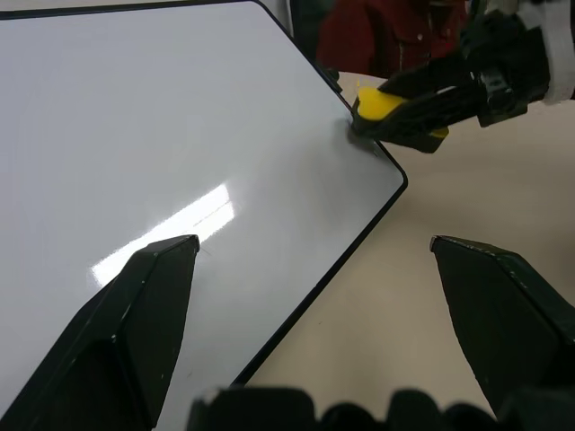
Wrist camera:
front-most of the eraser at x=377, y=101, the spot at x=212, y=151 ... the spot at x=212, y=151
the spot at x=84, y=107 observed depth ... 16.5 centimetres
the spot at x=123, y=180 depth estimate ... 15.9 centimetres
